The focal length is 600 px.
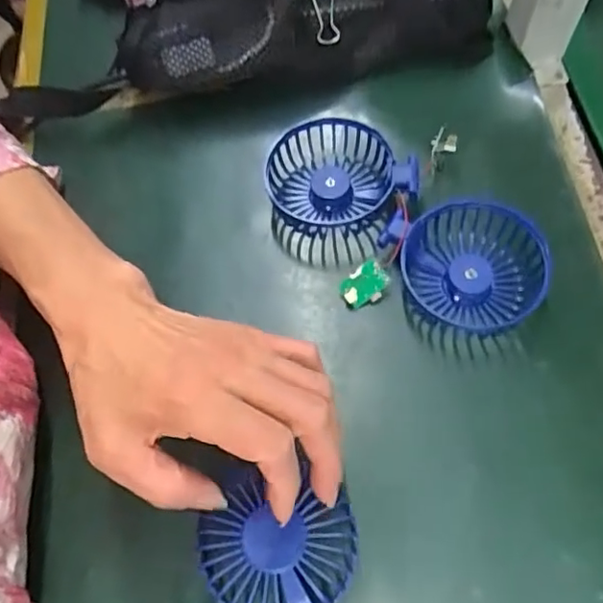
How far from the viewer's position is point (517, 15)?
1.460 feet

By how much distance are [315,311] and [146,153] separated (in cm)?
18.5

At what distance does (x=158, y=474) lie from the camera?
0.271 m

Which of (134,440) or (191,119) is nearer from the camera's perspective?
(134,440)

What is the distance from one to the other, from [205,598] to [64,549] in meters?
0.085

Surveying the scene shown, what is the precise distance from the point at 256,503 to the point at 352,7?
355mm

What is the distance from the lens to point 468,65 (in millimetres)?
460

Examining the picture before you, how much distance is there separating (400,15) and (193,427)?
340mm

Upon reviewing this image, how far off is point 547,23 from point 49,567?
47.8 centimetres

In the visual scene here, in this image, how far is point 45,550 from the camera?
0.331 meters

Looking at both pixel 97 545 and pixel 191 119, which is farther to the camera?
pixel 191 119

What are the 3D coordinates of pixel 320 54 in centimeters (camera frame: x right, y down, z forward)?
(1.4, -18.9, 45.5)

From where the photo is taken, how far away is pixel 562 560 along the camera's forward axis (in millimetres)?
314

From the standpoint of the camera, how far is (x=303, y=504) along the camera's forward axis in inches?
12.14

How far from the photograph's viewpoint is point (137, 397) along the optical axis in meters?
0.262

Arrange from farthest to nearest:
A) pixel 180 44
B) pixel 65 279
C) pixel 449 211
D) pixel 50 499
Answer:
pixel 180 44 → pixel 449 211 → pixel 50 499 → pixel 65 279

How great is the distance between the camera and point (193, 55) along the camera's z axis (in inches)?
16.84

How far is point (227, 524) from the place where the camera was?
31.0cm

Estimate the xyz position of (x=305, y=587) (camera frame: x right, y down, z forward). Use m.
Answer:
(0.002, 0.143, 0.298)

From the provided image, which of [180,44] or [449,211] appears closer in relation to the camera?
[449,211]

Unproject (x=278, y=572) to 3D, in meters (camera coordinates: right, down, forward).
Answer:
(-0.011, 0.137, 0.300)

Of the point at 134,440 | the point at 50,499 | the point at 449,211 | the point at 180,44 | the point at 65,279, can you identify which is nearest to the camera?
the point at 134,440

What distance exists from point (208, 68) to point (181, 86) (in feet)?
0.083
